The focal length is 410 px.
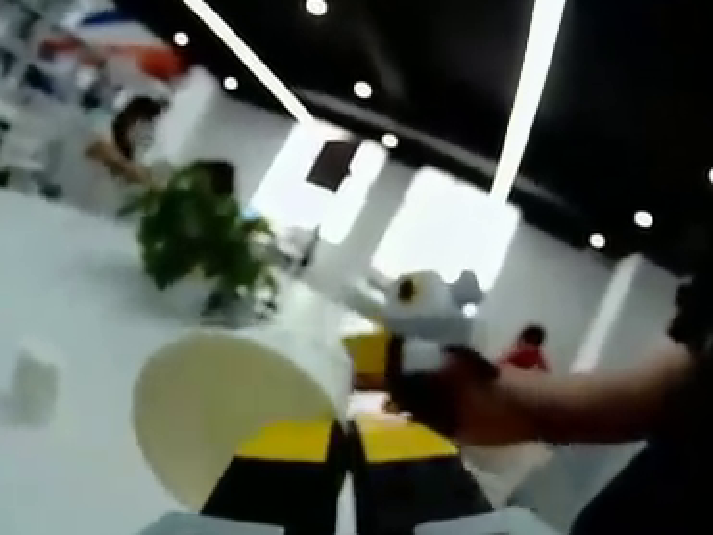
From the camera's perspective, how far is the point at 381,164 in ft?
19.366

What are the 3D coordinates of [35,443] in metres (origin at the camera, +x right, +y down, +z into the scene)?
(-0.320, 0.186, 0.290)

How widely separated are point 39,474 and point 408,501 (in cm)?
38.9

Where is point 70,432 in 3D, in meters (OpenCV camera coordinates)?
(-0.311, 0.188, 0.343)

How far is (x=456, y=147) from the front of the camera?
16.034 ft

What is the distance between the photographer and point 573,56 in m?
2.310

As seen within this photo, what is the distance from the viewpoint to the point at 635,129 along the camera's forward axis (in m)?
2.626

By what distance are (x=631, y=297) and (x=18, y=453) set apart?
5379mm

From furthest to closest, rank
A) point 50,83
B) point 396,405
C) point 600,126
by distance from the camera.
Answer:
1. point 50,83
2. point 600,126
3. point 396,405

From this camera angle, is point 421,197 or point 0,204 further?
point 421,197

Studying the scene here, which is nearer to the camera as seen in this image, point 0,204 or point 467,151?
point 0,204

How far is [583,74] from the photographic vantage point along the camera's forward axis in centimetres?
241.5

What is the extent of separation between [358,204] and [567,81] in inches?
144.47

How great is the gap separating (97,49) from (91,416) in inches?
214.81

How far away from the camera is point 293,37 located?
4115mm

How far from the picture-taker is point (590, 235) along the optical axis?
4.943 metres

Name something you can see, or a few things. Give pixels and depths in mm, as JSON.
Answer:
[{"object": "cream paper cup", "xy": [229, 401], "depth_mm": 113}, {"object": "green potted plant", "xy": [200, 237], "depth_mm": 775}]

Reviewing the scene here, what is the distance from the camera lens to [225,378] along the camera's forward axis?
0.371ft
